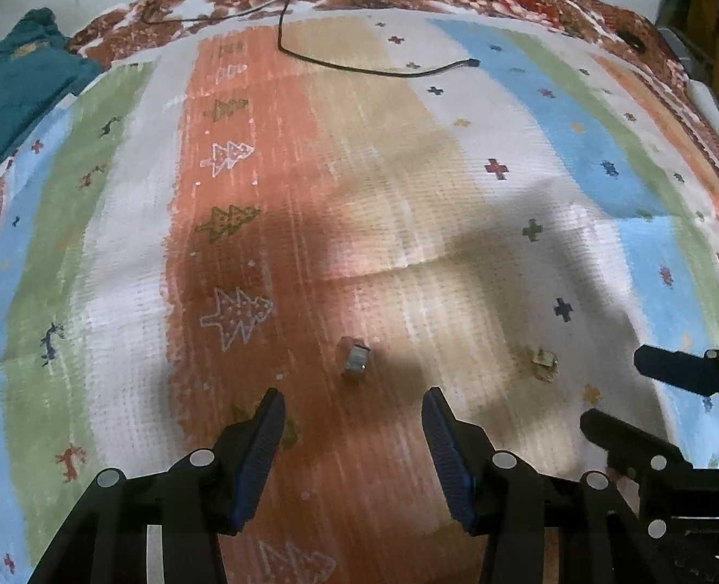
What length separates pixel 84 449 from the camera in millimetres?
129

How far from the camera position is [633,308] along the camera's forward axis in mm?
178

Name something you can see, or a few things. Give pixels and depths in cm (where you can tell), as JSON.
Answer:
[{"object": "striped cloth", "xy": [455, 219], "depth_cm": 19.9}, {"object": "silver ring", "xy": [355, 362]}]

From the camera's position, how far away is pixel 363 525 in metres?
0.127

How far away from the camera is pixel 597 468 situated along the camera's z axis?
0.456ft

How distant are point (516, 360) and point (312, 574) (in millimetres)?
153

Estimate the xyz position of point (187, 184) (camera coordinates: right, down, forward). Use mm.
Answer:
(-122, -79, 206)

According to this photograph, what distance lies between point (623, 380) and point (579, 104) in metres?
0.324

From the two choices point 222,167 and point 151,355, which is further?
point 222,167

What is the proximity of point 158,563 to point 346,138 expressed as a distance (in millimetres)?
298

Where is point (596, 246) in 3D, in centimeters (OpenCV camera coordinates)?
(17.2, -3.6, 19.4)

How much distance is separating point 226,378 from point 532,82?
419 mm

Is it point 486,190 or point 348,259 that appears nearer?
point 348,259

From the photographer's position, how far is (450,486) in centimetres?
7.7

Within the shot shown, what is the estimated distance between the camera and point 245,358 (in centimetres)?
16.0

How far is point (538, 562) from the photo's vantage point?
0.039 metres

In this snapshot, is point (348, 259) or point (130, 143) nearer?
point (348, 259)

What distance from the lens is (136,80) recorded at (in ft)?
0.917
